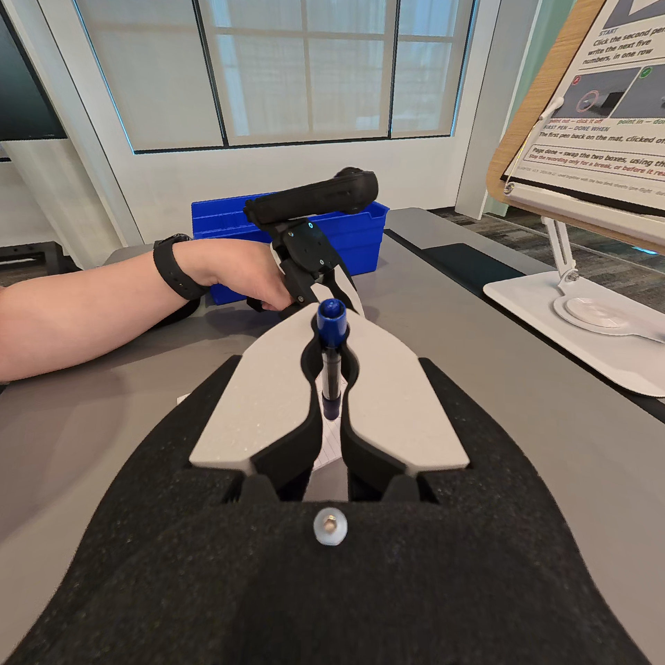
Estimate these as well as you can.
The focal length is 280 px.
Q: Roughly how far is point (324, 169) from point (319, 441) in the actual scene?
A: They're about 3.045 meters apart.
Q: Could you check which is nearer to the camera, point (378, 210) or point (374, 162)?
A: Point (378, 210) is closer to the camera.
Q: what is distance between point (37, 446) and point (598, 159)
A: About 0.557 meters, straight-line.
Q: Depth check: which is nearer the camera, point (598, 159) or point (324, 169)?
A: I'd say point (598, 159).
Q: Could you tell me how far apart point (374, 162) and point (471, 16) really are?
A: ~1.364 meters
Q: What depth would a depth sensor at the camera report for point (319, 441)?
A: Its depth is about 0.077 meters.
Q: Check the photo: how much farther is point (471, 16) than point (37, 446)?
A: 2.193 meters more distance.
